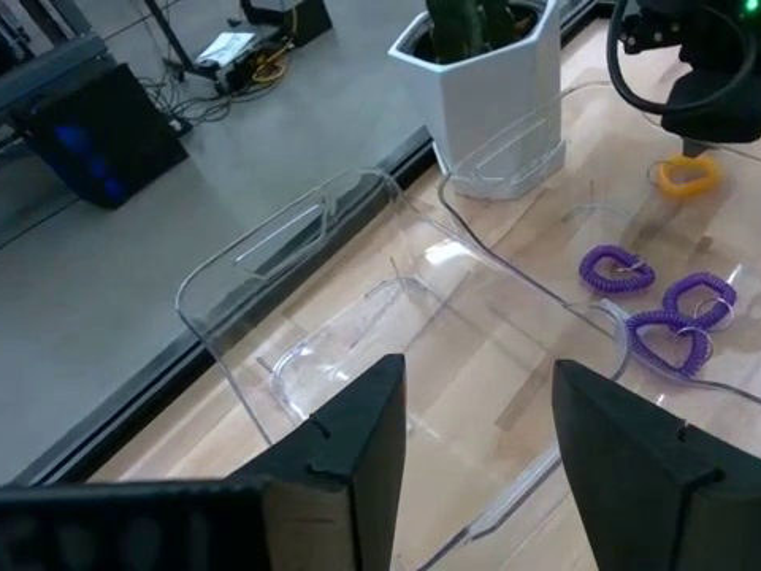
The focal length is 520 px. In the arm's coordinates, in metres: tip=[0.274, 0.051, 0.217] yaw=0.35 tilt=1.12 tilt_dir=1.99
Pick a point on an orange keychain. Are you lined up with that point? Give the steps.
Orange keychain: pixel (704, 165)
Where the gripper would land if it went straight down: below the image
Gap right in the image ~ 0.196 m
Gap up in the image ~ 0.326 m
Image right, in the arm's axes = (cos(yaw), sin(yaw)) = (cos(0.35), sin(0.35)) = (0.939, 0.343)
Image up, in the arm's axes = (-sin(yaw), cos(yaw)) = (-0.343, 0.939)
Move = gap right * image right + gap up * image up = 0.196 * (0.939, 0.343) + 0.326 * (-0.343, 0.939) = (0.072, 0.373) m
Goal = tip + move = (0.274, 0.051) + (0.072, 0.373) = (0.346, 0.424) m
Distance to move = sqrt(0.072**2 + 0.373**2) = 0.380 m
Lined up (within 0.02 m)? 0.380 >= 0.02, so no
